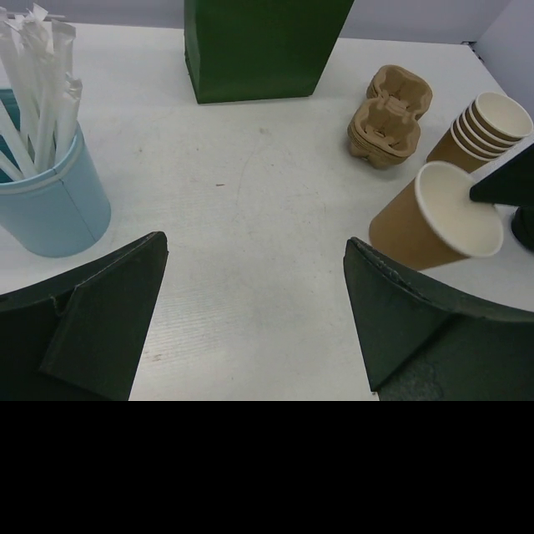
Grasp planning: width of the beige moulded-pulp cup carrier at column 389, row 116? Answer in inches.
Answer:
4.1 inches
